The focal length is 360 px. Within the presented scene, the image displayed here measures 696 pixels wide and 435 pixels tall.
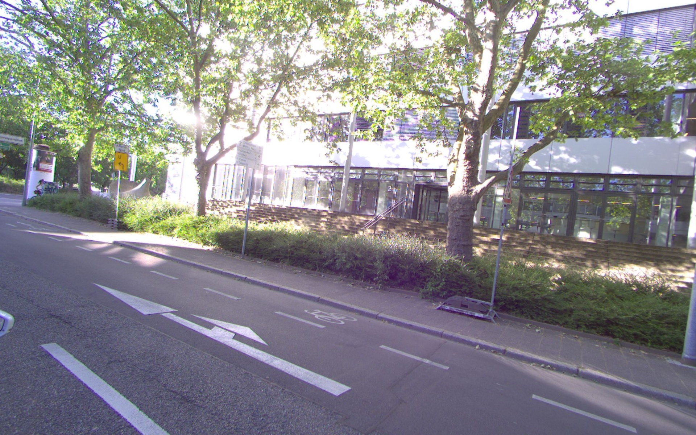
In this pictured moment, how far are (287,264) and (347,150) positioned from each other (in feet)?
37.1

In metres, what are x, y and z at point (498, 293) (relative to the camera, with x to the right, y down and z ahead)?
(3.14, 1.33, 7.55)

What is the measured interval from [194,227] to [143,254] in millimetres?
2885

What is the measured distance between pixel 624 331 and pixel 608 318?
0.31m

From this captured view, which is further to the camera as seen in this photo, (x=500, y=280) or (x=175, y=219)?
(x=175, y=219)

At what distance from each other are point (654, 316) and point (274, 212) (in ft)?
60.1

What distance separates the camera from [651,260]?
12.3 m

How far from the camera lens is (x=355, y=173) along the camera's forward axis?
101 ft

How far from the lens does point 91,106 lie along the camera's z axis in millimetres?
19001

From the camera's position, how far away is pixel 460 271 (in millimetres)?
8067

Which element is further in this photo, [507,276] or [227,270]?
[227,270]

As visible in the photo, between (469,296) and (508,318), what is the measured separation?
0.90 m

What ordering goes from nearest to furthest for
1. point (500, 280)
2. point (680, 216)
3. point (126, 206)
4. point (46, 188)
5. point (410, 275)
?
point (500, 280) < point (410, 275) < point (126, 206) < point (680, 216) < point (46, 188)

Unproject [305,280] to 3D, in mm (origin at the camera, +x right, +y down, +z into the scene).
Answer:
(-1127, 1297, 9131)

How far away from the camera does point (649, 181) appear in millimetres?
20053

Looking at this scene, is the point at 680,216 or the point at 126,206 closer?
the point at 126,206

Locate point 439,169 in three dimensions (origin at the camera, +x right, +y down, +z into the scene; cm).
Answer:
(544, -338, 2154)

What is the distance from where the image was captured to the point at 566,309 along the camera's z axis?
7.06m

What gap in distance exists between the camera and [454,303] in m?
7.33

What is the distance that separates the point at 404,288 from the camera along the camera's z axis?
8.72 m

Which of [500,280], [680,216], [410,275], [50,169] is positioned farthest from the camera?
[50,169]

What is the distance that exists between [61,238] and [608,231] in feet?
82.0

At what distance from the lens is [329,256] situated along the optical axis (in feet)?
32.5
